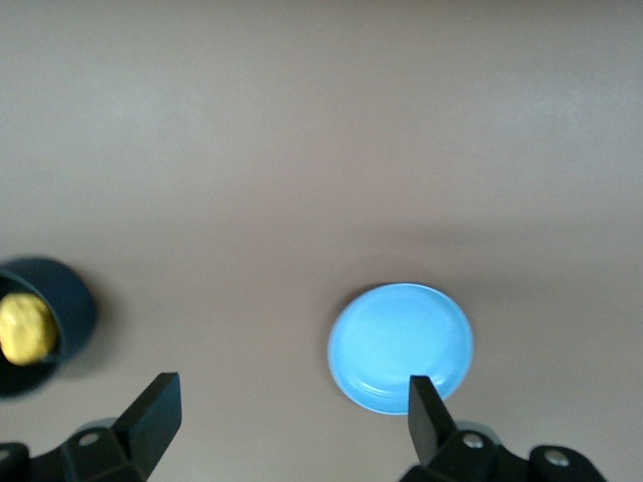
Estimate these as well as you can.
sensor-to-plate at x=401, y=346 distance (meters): 0.55
